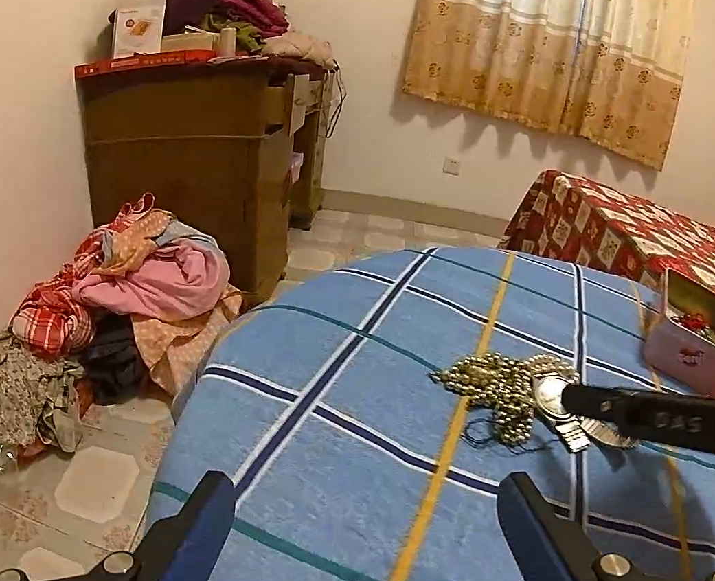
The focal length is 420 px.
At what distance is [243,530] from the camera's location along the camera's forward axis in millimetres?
146

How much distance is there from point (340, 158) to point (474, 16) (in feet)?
3.430

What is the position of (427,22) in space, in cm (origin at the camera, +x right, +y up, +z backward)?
(32.3, 132.9, -174.6)

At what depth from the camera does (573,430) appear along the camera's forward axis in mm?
226

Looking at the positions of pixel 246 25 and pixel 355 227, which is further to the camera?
pixel 355 227

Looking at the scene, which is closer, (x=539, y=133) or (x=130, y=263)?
(x=130, y=263)

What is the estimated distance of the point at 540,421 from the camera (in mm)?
237

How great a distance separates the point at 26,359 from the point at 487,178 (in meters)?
2.158

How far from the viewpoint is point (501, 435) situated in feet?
0.721

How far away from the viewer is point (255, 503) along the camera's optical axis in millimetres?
159

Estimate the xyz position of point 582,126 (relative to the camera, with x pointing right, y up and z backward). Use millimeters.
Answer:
(1110, 881, -1812)

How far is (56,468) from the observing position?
0.740 meters

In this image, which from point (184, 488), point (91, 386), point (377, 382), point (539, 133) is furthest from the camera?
point (539, 133)

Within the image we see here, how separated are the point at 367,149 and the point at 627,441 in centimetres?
211.8

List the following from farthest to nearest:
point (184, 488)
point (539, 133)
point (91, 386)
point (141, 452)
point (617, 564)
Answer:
point (539, 133), point (91, 386), point (141, 452), point (184, 488), point (617, 564)

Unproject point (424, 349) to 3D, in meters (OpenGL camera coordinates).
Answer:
(0.044, -0.039, -0.277)

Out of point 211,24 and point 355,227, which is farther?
point 355,227

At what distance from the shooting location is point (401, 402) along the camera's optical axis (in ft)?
0.758

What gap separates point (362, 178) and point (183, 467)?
2.189 m

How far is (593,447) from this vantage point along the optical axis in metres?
0.219

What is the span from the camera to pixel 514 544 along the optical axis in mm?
88

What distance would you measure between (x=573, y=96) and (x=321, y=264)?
1.546 m

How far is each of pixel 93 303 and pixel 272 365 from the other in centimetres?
84.9
